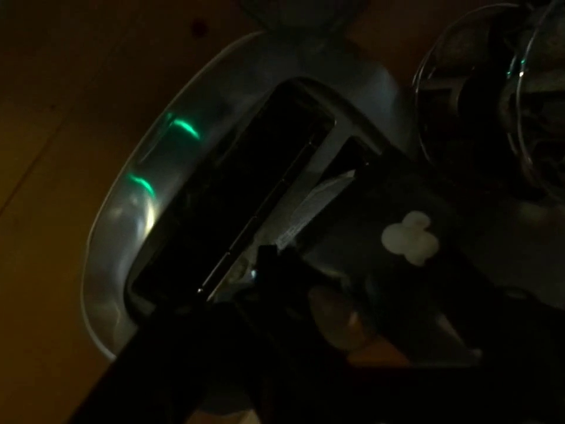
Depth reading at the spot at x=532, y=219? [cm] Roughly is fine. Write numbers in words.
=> forty-five centimetres
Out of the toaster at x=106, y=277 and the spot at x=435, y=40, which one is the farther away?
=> the spot at x=435, y=40
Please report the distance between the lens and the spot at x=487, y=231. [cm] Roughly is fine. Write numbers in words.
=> forty-eight centimetres
